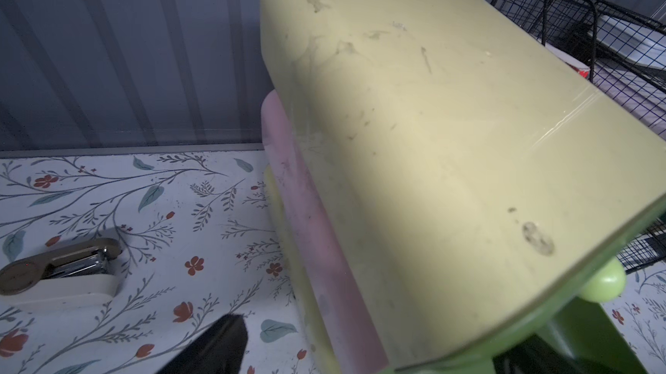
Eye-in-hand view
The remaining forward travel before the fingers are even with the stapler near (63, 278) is 83 mm.
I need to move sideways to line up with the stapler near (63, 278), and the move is 232 mm to the left.
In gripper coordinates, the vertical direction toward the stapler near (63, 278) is down.
